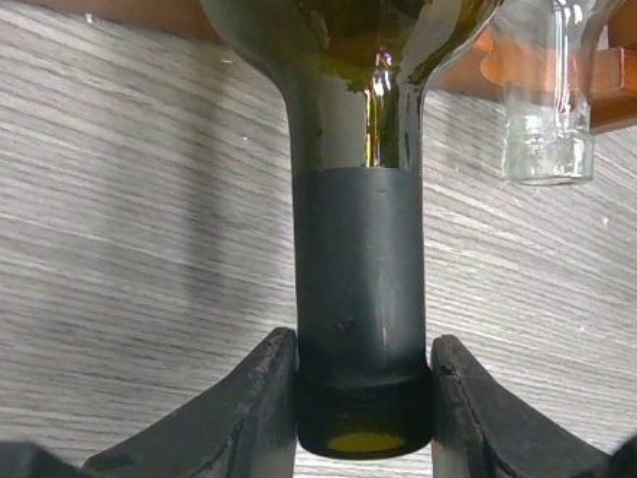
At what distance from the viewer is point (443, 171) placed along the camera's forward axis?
0.225 m

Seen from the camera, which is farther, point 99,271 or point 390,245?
point 99,271

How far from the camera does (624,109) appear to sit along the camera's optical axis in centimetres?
24.1

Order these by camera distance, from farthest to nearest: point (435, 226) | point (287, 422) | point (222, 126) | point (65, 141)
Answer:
point (435, 226) → point (222, 126) → point (65, 141) → point (287, 422)

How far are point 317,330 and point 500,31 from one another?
124mm

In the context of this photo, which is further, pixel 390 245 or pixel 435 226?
pixel 435 226

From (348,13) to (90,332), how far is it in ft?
0.319

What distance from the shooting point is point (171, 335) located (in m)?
0.167

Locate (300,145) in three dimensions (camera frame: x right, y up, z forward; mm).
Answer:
(-3, 19, 129)

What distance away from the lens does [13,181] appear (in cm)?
15.1

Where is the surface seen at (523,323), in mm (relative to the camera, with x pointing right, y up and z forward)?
(82, -34, 241)

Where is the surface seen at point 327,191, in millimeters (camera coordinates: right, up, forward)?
(2, 9, 126)

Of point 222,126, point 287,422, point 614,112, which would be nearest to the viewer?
point 287,422

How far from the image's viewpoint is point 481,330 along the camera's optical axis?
22.8 centimetres

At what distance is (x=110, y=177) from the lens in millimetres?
163

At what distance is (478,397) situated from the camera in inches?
3.91

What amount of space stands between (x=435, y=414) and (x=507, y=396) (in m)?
0.020

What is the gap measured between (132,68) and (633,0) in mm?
193

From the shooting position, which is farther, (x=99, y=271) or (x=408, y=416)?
(x=99, y=271)

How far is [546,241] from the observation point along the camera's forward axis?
0.253 metres

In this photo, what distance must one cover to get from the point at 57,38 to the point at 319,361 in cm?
10.2

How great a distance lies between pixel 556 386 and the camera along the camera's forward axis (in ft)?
0.818

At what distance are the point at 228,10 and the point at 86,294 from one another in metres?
0.077
